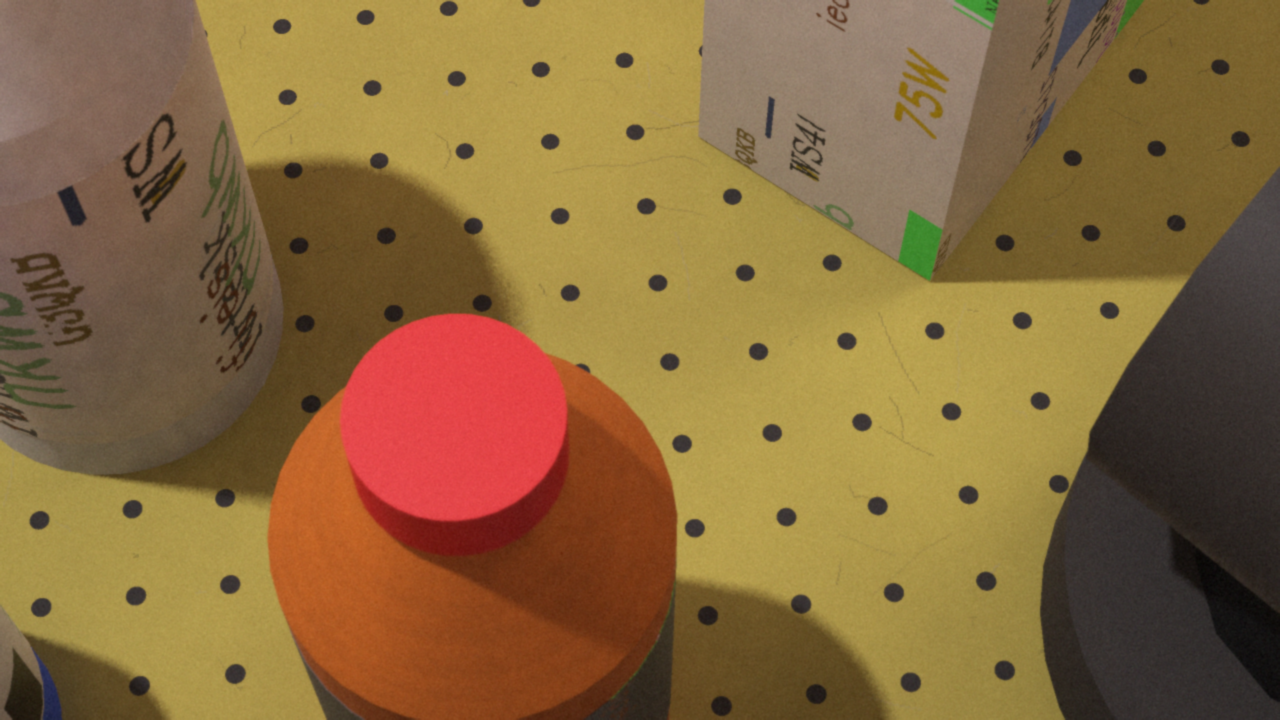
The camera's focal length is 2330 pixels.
Range to the bottle at (x=477, y=537)? Tell me briefly.
Answer: Somewhere near 0.308 m.
The point at (x=1194, y=112) or the point at (x=614, y=459), farther from camera? Tell me briefly.
Answer: The point at (x=1194, y=112), by depth.
At what distance from the camera does the point at (x=442, y=612) appear? Answer in a sentence.
Answer: Its depth is about 0.321 m.
Please compare the point at (x=1185, y=553) and the point at (x=1220, y=549) and say which is nearer to the camera. Tell me briefly.
Answer: The point at (x=1220, y=549), it seems.
depth from camera for the point at (x=807, y=113)
Answer in a sentence.
Answer: I'd estimate 0.443 m.
Guess how far the point at (x=1029, y=276) is from the lens. Tell me briefly.
Answer: Somewhere near 0.466 m.
